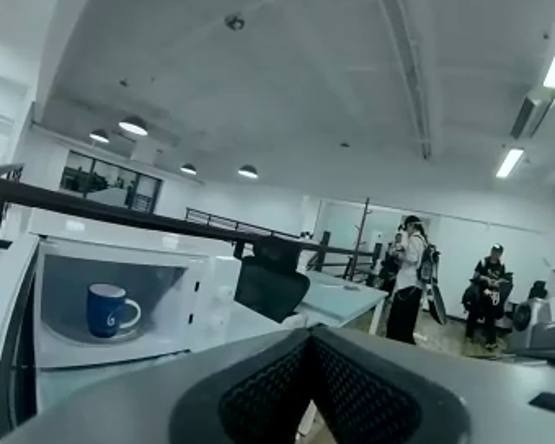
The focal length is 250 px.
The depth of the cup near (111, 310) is 42 cm.
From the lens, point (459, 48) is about 194 cm away.
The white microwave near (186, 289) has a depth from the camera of 54 cm.
